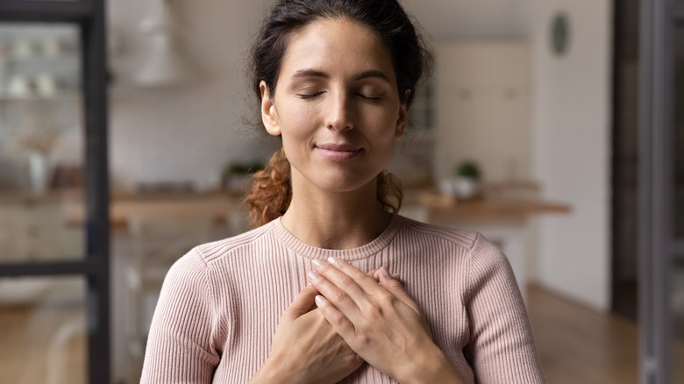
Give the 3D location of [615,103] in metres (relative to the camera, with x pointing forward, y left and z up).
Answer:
(6.03, -2.00, 0.65)

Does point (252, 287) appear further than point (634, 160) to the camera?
No

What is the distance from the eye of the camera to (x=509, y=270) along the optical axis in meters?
1.01

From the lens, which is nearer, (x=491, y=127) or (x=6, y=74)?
(x=6, y=74)

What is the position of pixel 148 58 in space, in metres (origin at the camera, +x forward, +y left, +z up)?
(7.22, 1.69, 1.17)

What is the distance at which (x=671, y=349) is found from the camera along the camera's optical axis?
9.60 ft

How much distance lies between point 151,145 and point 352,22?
255 inches

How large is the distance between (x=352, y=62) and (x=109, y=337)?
62.0 inches

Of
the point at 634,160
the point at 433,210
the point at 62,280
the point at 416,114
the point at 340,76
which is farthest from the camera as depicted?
the point at 416,114

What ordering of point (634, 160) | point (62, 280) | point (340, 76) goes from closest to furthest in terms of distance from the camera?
1. point (340, 76)
2. point (62, 280)
3. point (634, 160)

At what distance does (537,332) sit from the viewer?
213 inches

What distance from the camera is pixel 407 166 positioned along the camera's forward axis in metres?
7.43

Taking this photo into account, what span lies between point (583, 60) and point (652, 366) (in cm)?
395

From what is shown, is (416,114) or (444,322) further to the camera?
(416,114)

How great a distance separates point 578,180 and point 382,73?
233 inches

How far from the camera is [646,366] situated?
2.93m

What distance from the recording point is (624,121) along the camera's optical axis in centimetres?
599

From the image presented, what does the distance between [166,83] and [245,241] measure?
616 centimetres

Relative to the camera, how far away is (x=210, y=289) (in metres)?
0.96

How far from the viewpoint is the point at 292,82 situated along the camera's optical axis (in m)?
0.92

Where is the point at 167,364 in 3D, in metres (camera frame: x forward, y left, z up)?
(0.93, 0.20, -0.19)

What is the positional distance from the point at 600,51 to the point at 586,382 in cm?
284

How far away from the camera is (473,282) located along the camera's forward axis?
3.25 feet
